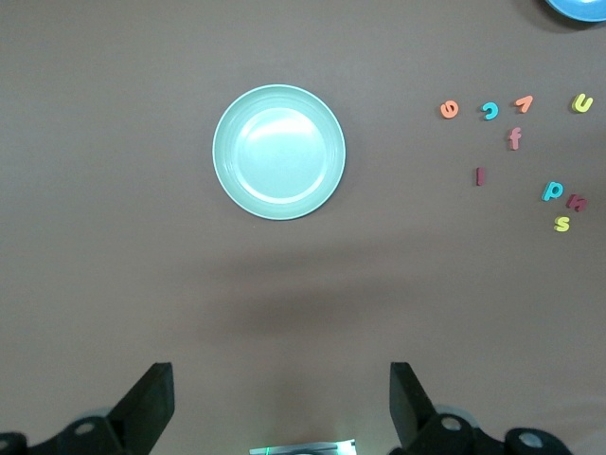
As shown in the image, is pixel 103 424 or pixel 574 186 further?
pixel 574 186

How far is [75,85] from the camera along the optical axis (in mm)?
544

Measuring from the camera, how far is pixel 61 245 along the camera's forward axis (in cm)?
58.7

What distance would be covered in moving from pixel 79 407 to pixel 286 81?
656 mm

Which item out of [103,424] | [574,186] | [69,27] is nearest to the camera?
[103,424]

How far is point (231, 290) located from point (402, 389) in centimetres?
50.4

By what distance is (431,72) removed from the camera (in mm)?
550

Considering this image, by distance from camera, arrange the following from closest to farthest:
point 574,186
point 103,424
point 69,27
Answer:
point 103,424 → point 69,27 → point 574,186

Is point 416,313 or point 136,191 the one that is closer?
point 136,191

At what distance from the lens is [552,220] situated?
59.4 cm

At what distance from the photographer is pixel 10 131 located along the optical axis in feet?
1.819

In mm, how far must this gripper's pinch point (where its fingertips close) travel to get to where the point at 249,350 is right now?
489

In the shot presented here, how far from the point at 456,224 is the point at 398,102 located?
0.214 meters

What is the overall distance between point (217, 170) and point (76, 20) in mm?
294

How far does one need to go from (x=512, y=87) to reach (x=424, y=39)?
0.509ft

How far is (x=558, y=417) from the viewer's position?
2.162ft

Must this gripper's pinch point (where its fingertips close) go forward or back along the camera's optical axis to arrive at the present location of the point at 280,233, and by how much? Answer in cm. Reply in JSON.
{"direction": "forward", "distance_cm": 42.6}

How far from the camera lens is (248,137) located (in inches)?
21.94

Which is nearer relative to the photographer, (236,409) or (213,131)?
(213,131)

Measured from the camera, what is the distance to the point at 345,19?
53.4 cm

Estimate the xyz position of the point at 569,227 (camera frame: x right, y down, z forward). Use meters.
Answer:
(0.432, -0.008, 0.596)

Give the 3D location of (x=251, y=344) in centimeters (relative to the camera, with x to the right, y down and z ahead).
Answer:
(-9.3, 19.2, 62.3)

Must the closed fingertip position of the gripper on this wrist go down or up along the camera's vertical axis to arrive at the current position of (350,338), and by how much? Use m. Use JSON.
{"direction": "down", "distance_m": 0.120}

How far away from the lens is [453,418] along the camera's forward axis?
10.5 centimetres

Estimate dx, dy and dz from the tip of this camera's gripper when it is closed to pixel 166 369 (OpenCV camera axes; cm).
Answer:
(-4.5, -0.7, -1.9)

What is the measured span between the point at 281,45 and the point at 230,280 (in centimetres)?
37.1

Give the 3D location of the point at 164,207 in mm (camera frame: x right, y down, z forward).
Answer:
(-224, -39, 579)
